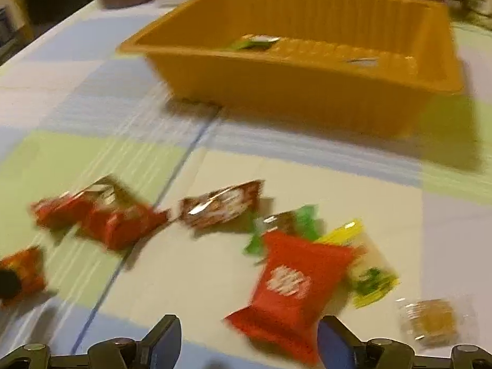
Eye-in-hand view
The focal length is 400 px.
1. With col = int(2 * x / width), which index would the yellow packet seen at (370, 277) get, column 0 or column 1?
column 1
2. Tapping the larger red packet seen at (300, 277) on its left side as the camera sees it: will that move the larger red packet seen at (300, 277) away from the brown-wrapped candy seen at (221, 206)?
yes
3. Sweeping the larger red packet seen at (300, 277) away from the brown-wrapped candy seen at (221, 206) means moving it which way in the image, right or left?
right
